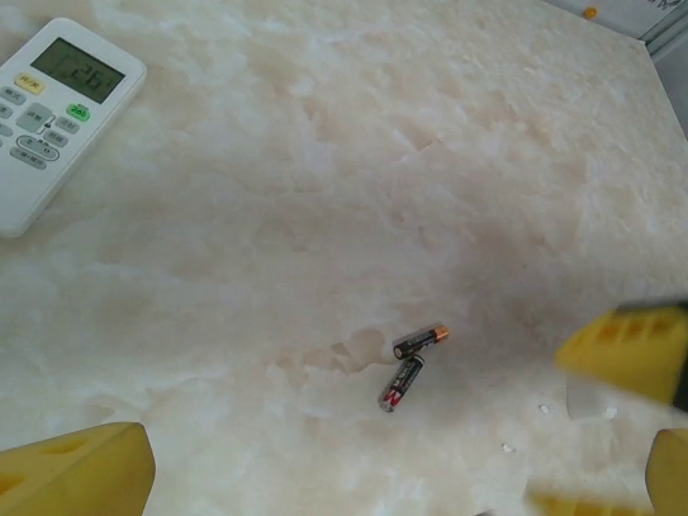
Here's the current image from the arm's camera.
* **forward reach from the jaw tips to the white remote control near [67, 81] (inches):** 8.6
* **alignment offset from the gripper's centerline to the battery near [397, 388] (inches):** 0.1 to the left, 5.3 down
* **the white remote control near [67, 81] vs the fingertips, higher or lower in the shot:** higher
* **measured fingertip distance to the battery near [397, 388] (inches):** 8.9
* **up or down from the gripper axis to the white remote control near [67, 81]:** up
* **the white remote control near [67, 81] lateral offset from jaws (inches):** 7.2 to the left
